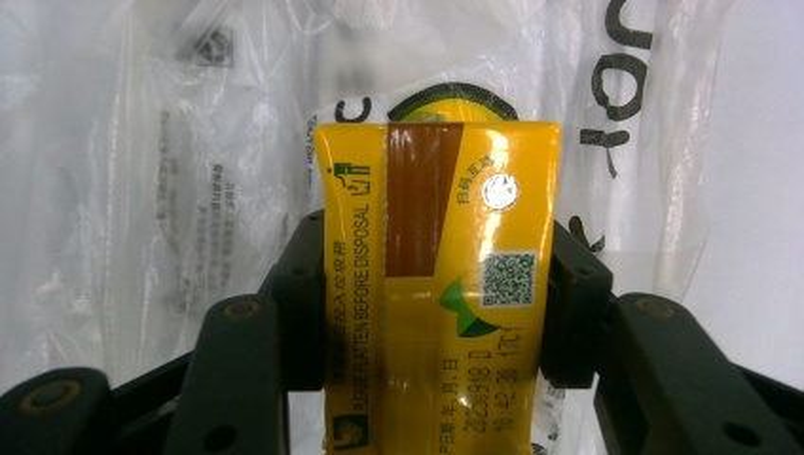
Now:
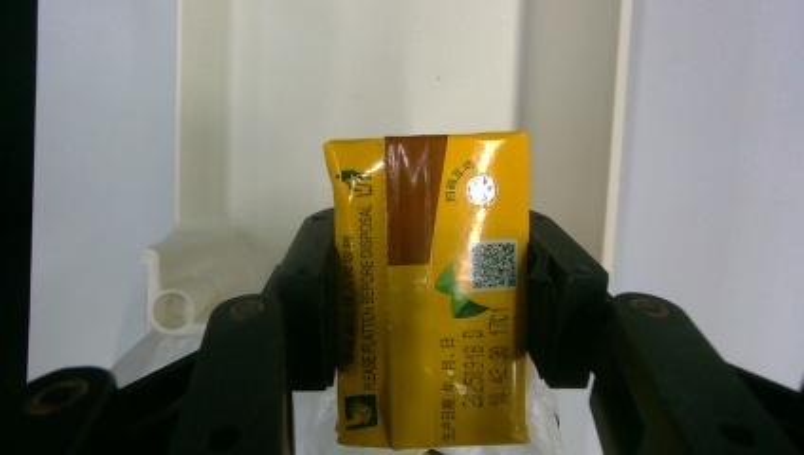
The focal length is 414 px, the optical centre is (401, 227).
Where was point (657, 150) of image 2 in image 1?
out of view
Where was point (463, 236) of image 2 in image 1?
moved
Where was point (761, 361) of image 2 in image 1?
out of view
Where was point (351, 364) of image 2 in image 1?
on the gripper
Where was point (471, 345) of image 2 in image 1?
moved
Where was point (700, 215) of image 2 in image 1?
out of view
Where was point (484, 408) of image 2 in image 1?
moved
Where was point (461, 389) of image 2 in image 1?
moved
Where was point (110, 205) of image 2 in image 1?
out of view
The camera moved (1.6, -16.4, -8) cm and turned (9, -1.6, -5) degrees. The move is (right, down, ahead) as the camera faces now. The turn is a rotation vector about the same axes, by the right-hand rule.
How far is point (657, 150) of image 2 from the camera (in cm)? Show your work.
In image 1: out of view, so can't triangulate
Depth ≈ 24.9 cm
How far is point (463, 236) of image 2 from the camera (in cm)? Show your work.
In image 1: it moved, so can't triangulate
Depth ≈ 8.2 cm
